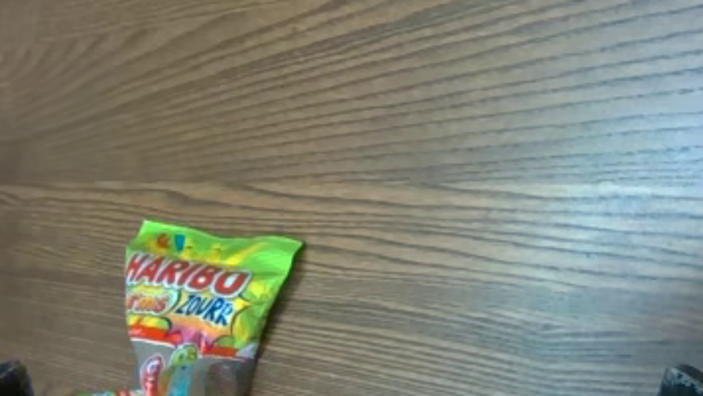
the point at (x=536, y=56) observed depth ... 13.4 inches
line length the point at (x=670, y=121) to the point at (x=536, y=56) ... 2.9 inches
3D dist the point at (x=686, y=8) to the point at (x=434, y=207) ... 6.4 inches
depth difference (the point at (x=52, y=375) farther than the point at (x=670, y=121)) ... 8.6 inches
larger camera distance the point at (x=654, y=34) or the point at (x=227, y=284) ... the point at (x=227, y=284)
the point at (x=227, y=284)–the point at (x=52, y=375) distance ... 9.2 inches
